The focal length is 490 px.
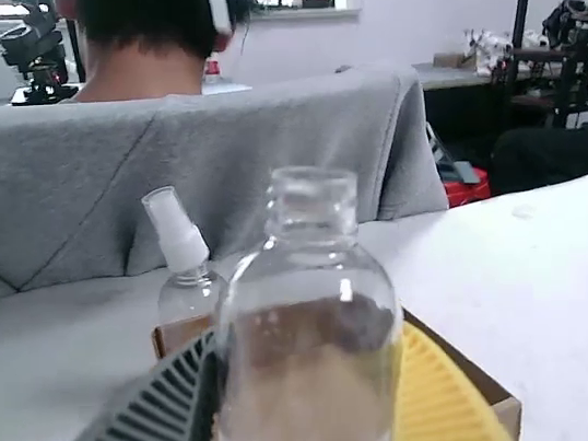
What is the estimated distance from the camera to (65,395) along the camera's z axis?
0.331 m

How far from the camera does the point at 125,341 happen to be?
0.383m

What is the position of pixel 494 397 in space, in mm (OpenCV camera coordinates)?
(101, 89, 249)

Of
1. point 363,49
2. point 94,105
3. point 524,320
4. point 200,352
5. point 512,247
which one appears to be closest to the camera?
point 200,352

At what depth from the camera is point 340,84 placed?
1.351 feet

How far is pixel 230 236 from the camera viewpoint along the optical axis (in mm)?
460

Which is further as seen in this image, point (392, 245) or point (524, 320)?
point (392, 245)

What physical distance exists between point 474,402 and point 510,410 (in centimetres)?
16.9

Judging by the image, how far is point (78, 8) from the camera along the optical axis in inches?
17.80

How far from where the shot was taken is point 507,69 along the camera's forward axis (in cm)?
189.7

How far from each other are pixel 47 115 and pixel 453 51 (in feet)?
8.184

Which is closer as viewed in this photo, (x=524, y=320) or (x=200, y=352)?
(x=200, y=352)

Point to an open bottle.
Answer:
(305, 331)

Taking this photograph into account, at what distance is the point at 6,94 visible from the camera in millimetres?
1502

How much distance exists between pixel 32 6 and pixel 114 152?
0.666m

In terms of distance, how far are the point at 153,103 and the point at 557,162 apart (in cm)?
148.0

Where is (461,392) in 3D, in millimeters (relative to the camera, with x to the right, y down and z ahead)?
(32, 33, 95)

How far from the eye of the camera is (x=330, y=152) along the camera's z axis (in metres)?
0.446
